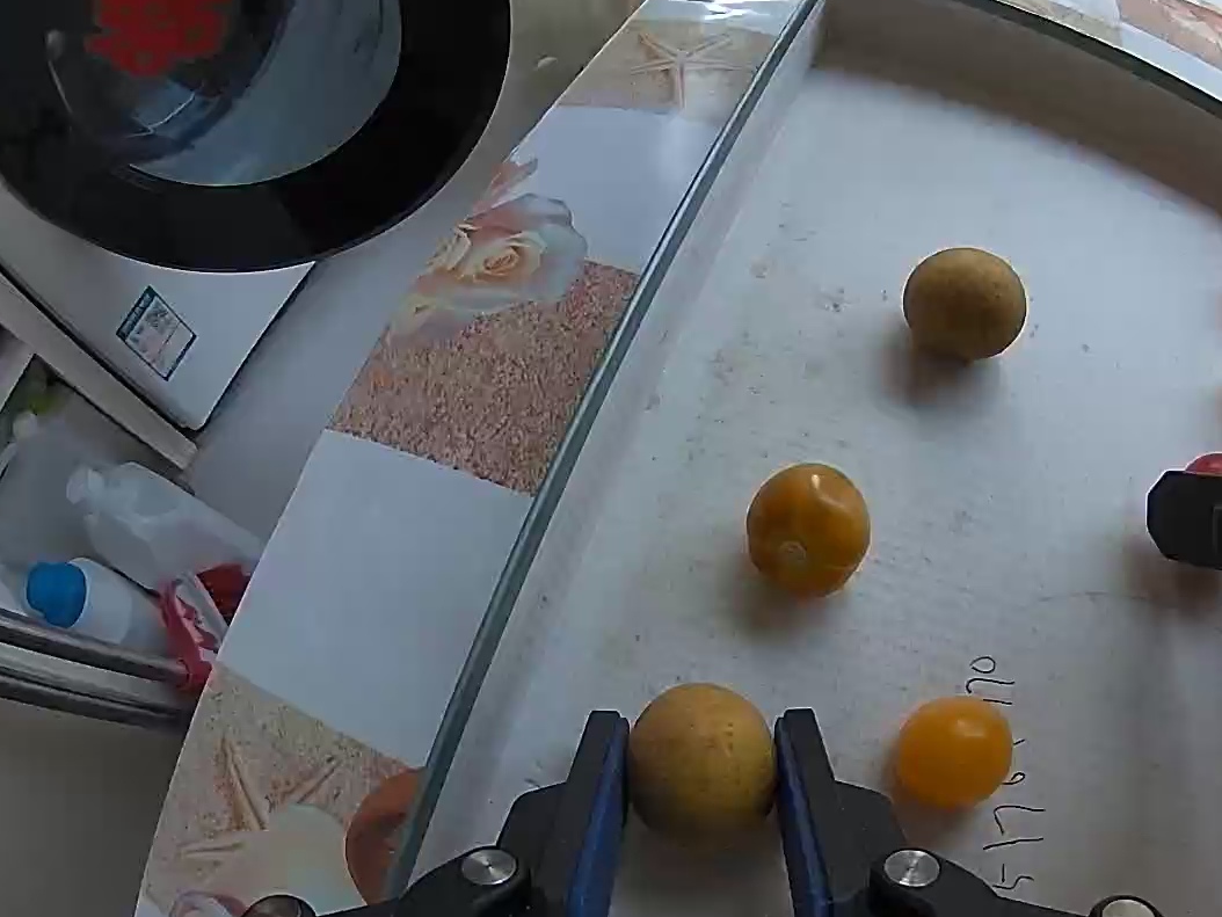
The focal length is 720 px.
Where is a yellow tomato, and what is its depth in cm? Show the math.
Position in the image: (808, 516)
Edge pixels: (772, 581), (843, 474)
Apparent size = √((843 − 772)² + (581 − 474)²) = 128 px
Real size ≈ 2.3 cm
Distance = focal length × real size / apparent size = 720 × 2.3 / 128 = 12.9 cm
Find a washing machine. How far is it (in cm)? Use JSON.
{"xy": [228, 103], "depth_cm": 52.6}
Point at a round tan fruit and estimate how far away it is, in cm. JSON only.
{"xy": [962, 301], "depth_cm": 13.7}
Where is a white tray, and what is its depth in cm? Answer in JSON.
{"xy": [1207, 768], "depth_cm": 12.5}
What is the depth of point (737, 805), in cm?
10.4
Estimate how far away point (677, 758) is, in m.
0.105
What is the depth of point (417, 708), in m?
0.134
